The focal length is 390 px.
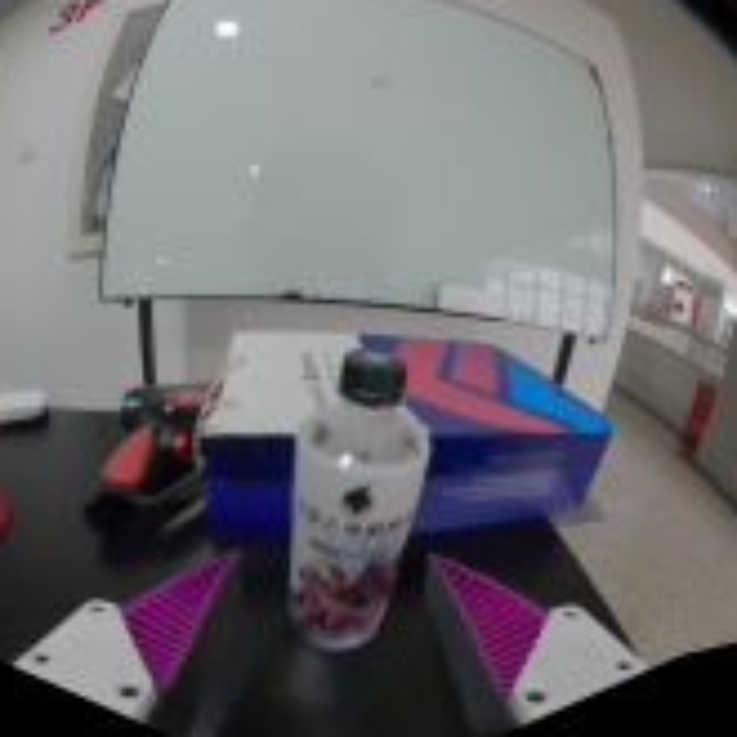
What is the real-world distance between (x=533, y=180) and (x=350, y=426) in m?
0.865

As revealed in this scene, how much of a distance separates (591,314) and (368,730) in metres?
1.017

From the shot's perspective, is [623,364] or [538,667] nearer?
[538,667]

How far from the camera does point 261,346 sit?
48.5 cm

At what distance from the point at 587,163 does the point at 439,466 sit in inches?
37.52

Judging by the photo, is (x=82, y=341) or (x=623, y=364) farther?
(x=623, y=364)

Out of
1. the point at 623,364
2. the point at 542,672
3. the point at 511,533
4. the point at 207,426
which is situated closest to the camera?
the point at 542,672

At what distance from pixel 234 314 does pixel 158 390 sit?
777mm

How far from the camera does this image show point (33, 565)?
0.195 m

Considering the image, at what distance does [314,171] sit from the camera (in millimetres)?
695

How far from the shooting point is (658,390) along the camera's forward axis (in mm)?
3569

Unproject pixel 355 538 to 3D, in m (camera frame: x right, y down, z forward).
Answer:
(-0.005, 0.080, 0.172)

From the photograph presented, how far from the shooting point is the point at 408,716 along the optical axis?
0.162m

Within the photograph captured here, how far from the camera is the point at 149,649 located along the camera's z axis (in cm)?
7.0

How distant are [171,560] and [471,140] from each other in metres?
0.900

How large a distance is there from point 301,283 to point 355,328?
47.8 centimetres

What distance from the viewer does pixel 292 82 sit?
0.634 meters

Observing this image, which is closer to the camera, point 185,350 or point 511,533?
point 511,533

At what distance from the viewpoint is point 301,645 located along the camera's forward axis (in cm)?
20.7

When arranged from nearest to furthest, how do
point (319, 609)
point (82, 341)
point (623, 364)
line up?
1. point (319, 609)
2. point (82, 341)
3. point (623, 364)

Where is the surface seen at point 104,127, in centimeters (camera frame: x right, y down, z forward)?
(-80.5, -82.1, 83.8)

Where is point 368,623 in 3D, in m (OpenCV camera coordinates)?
(0.003, 0.154, 0.202)

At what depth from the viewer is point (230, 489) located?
0.916 ft
